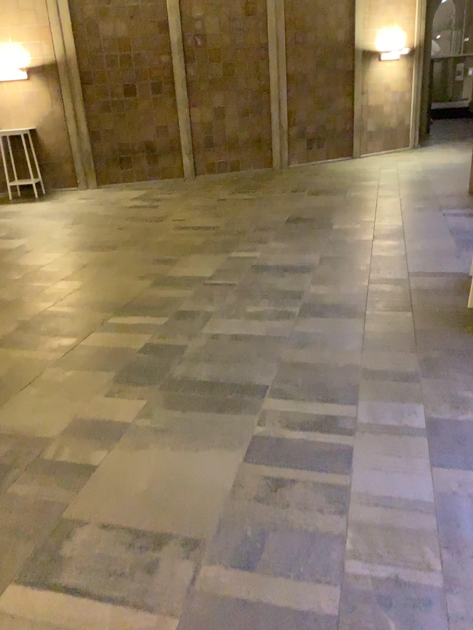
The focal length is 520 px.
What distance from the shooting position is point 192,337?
3439mm

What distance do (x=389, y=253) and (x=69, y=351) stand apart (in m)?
2.99

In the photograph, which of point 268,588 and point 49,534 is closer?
point 268,588

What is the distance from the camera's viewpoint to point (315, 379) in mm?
2828

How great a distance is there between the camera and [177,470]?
2191 millimetres

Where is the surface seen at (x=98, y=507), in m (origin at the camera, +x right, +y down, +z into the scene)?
(-0.53, 0.77, 2.01)

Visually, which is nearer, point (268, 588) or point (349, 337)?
point (268, 588)

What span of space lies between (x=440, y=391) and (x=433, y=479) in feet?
2.33

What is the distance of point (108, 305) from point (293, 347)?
1.63 metres

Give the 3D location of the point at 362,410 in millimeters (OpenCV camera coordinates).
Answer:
(608, 494, 2514)

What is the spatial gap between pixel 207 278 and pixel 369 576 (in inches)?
124

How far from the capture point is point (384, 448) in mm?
2240

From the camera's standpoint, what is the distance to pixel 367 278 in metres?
4.26

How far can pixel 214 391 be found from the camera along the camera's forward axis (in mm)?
2791

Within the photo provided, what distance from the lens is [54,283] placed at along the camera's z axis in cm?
470

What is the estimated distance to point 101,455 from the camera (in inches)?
91.1

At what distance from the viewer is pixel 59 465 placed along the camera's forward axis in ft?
7.43

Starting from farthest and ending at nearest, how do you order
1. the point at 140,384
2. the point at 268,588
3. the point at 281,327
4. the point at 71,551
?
the point at 281,327, the point at 140,384, the point at 71,551, the point at 268,588

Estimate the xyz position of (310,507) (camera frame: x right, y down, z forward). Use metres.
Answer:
(0.28, 0.74, 1.94)

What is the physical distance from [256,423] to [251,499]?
1.71 ft

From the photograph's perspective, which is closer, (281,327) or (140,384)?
(140,384)

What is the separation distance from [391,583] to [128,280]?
349 cm

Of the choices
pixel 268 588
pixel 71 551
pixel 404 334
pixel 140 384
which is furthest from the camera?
pixel 404 334
